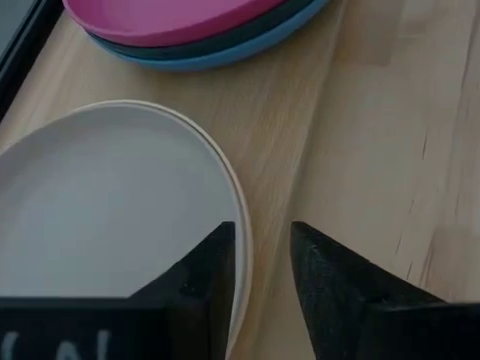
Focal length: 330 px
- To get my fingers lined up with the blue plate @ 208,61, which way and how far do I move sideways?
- left by 2.8 cm
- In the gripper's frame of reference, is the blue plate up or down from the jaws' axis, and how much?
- up by 5.8 cm
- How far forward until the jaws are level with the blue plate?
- 10.2 cm
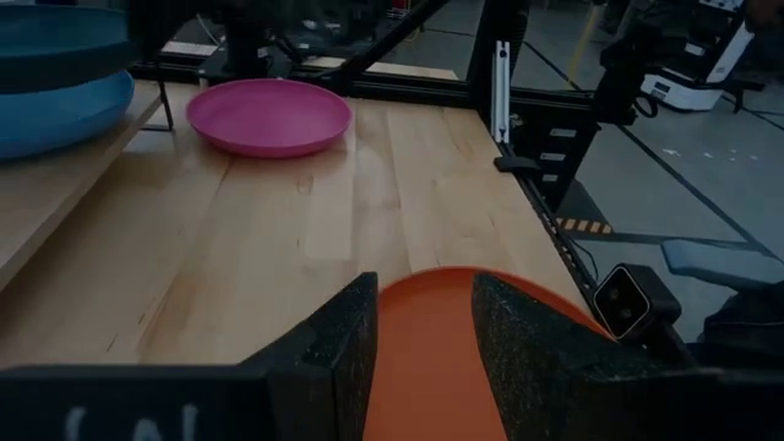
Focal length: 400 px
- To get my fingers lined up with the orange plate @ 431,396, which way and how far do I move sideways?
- right by 1.3 cm
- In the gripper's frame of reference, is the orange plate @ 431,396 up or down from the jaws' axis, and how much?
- down by 13.4 cm
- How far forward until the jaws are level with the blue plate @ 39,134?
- 21.2 cm
